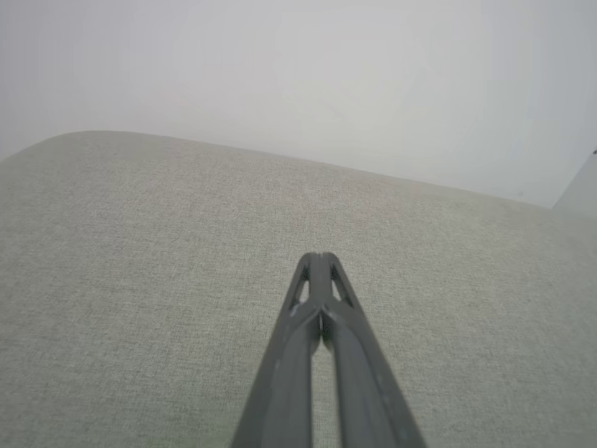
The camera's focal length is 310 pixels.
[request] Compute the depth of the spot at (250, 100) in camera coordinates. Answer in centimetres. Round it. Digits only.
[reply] 60
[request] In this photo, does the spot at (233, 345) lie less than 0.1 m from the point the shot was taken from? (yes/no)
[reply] no
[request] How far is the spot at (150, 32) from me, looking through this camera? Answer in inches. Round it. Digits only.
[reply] 21
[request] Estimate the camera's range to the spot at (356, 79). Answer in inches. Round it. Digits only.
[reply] 23
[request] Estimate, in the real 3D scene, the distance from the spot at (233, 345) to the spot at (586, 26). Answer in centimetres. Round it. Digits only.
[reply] 80
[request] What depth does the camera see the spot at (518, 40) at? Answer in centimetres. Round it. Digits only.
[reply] 53
